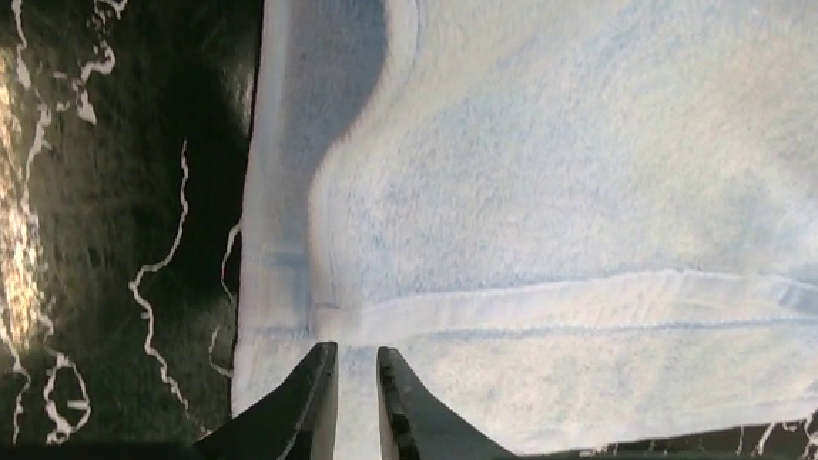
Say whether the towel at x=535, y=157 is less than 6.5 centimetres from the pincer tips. no
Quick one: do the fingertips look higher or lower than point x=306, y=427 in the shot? higher
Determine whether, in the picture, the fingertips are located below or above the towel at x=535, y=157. below
